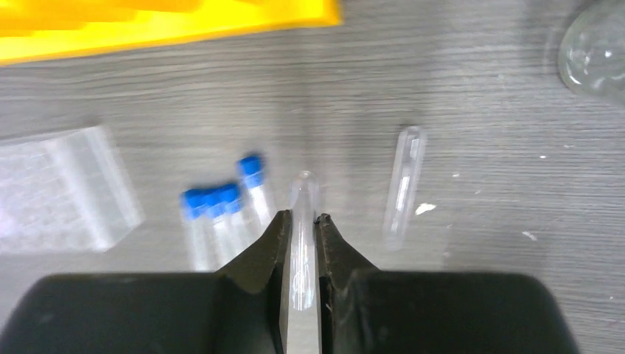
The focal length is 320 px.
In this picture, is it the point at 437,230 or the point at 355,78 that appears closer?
the point at 355,78

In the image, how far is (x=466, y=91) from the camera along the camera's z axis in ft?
0.542

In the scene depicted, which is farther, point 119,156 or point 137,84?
point 119,156

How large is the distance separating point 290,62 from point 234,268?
126 mm

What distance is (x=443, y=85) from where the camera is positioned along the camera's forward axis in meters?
0.166

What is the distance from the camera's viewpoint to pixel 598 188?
174 mm

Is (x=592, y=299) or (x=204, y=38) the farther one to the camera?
(x=592, y=299)

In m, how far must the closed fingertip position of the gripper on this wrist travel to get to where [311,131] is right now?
0.061

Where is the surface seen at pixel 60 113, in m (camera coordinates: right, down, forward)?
(-0.165, -0.045, 0.210)

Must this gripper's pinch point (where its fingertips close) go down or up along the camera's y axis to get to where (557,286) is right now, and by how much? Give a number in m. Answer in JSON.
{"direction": "down", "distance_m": 0.050}

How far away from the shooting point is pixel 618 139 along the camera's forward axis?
16.3 cm

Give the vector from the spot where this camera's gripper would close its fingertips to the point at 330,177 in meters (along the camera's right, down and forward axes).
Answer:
(0.017, -0.020, 0.048)

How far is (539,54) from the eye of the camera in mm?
153

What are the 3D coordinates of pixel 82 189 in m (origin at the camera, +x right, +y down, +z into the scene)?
(-0.138, 0.005, 0.193)

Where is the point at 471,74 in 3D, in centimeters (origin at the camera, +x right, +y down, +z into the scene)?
(8.3, -5.4, 16.1)

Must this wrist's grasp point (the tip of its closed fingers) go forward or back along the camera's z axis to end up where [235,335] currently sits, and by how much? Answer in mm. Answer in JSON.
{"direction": "back", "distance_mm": 100}

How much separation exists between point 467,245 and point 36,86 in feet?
0.971

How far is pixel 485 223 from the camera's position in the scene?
0.635ft

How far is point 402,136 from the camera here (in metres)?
0.180

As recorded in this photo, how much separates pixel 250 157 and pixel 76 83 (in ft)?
0.394

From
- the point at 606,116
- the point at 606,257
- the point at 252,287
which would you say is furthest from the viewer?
the point at 606,257

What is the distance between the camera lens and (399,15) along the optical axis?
0.156 metres

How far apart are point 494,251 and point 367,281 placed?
0.199 m

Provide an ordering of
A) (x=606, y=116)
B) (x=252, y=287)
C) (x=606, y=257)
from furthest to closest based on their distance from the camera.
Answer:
1. (x=606, y=257)
2. (x=606, y=116)
3. (x=252, y=287)

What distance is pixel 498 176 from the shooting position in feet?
0.593

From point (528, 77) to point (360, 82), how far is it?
0.272 feet

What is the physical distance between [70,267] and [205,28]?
24.2 cm
